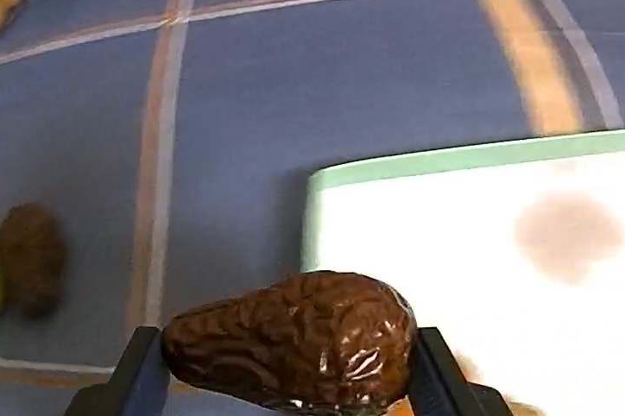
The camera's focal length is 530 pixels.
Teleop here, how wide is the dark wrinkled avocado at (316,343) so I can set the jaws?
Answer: 2.9 cm
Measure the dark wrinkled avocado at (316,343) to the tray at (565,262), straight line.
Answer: 16.1 cm
